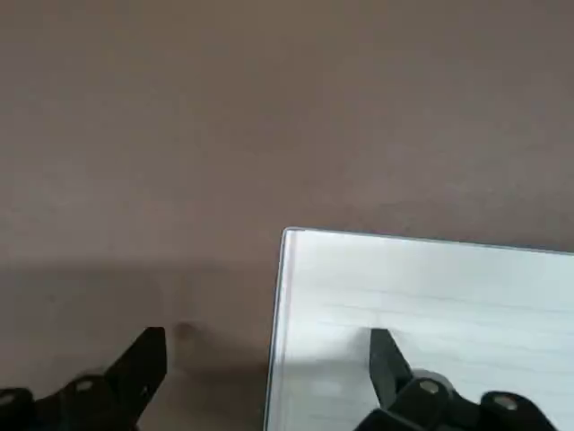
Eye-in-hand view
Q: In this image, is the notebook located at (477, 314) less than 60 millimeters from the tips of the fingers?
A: no
